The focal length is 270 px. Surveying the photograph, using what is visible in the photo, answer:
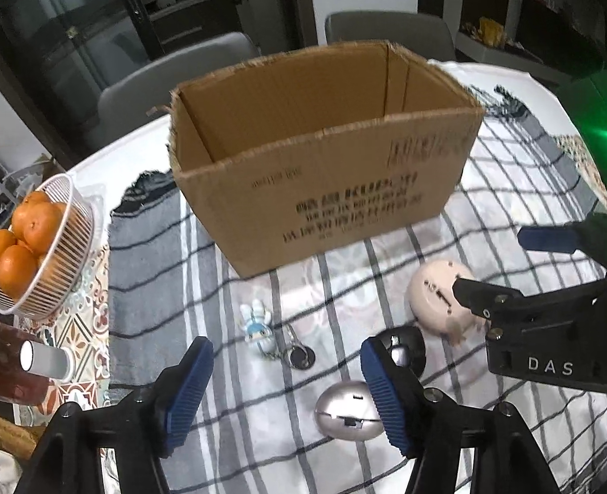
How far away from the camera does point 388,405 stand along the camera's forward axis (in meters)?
0.082

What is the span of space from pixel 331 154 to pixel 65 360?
0.381 meters

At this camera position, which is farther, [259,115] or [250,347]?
[259,115]

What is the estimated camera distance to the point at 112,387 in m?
0.207

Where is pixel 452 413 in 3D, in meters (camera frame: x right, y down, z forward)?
(0.048, 0.050, 0.064)

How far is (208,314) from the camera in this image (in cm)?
25.8

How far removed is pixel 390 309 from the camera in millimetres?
245

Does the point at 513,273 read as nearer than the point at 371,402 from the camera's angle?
No

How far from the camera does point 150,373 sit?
23.0cm

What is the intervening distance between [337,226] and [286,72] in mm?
164

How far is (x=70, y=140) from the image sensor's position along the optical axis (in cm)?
108.6

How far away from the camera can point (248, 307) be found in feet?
0.808

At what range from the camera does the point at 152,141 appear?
0.432 meters

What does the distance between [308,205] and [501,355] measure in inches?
6.14

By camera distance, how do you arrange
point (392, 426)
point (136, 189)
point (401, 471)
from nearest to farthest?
point (392, 426) < point (401, 471) < point (136, 189)

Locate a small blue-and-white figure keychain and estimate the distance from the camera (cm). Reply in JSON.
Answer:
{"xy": [258, 325], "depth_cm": 22.7}

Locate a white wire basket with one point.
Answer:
(67, 254)

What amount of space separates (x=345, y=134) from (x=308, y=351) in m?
0.179

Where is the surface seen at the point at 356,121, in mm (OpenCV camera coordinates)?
(68, -158, 316)
